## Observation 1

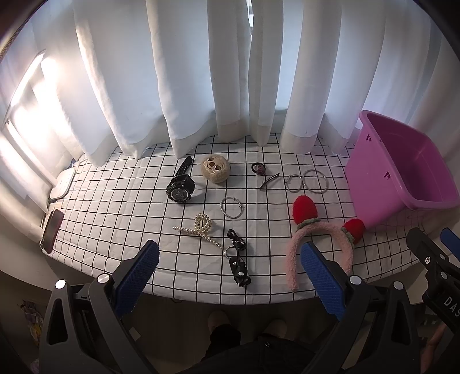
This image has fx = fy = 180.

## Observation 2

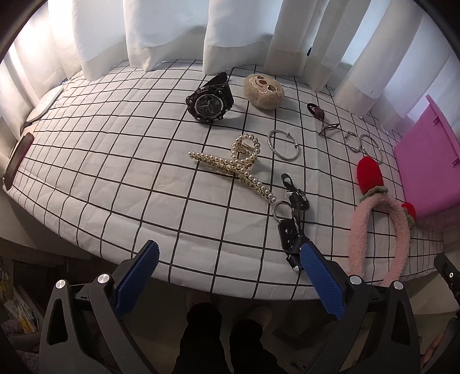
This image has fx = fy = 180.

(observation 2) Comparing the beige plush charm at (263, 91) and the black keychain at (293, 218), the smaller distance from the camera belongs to the black keychain.
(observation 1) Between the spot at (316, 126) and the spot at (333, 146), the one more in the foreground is the spot at (316, 126).
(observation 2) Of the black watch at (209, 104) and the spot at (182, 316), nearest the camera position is the black watch at (209, 104).
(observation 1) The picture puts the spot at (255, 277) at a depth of 31.0 centimetres.
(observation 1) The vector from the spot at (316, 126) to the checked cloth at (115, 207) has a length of 57.4 centimetres.
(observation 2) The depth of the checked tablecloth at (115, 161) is 21.0 centimetres.
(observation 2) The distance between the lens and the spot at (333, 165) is 24.3 centimetres.
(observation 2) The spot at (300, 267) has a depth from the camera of 16.6 centimetres.
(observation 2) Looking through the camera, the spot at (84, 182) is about 19.2 centimetres away.
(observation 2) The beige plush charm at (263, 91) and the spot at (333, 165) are 15.8 centimetres apart.
